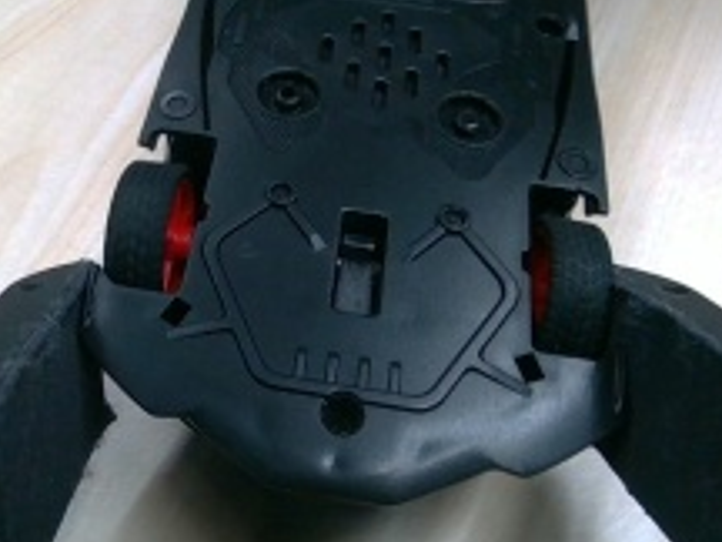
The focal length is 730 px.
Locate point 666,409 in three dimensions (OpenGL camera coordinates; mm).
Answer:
(32, -15, -82)

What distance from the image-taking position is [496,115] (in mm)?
95

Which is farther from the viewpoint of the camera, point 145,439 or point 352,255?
point 145,439

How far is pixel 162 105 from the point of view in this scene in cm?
9.2

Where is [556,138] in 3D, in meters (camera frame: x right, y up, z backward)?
(0.025, 0.017, -0.096)

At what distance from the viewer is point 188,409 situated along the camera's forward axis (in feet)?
0.253

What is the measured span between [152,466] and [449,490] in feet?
0.155

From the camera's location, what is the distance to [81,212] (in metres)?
0.139

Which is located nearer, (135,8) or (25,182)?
(25,182)

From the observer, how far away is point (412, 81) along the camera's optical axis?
97 millimetres

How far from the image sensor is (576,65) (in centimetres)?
10.1

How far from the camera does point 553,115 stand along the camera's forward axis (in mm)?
97

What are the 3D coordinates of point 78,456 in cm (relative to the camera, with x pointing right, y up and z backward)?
(-3.4, -2.2, -8.3)

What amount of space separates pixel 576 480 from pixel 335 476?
0.186 feet

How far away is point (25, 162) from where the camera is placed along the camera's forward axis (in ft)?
0.475

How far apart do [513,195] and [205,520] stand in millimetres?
67

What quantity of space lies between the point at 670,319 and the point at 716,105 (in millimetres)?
96

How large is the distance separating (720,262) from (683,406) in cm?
6.8

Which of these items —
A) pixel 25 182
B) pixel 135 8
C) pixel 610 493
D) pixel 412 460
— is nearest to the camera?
pixel 412 460

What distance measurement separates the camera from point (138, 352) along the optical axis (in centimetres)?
8.0

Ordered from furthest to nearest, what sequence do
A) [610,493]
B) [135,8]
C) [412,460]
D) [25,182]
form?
[135,8]
[25,182]
[610,493]
[412,460]

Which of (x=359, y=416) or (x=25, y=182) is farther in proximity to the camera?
(x=25, y=182)
